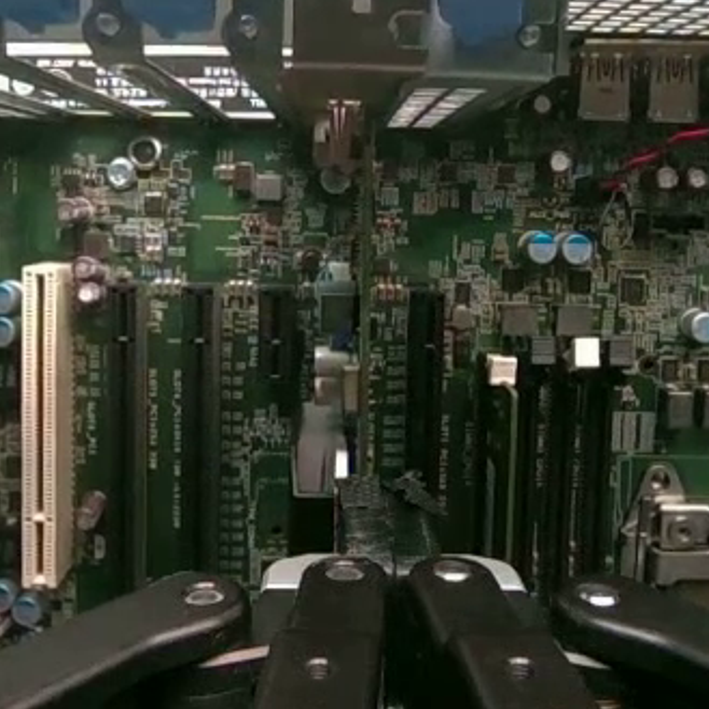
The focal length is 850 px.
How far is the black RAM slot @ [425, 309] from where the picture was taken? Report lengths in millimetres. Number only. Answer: 231
